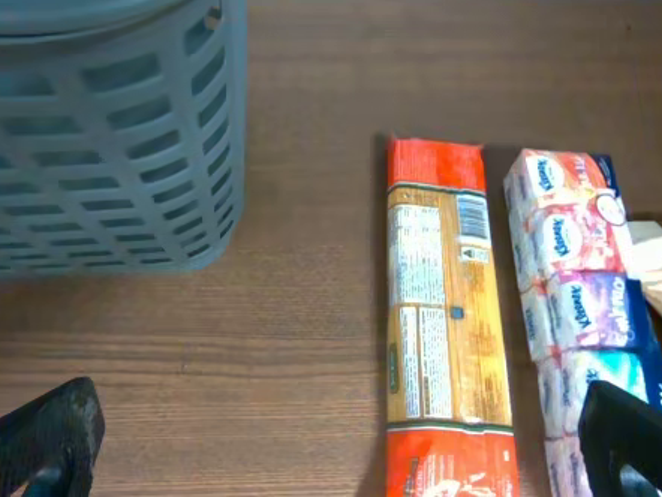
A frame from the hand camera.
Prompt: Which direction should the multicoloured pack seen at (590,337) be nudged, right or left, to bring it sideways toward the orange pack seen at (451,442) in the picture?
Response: Left

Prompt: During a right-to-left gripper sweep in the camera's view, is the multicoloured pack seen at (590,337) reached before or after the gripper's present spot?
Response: Before

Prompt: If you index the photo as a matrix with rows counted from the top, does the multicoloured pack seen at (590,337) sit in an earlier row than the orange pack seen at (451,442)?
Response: Yes

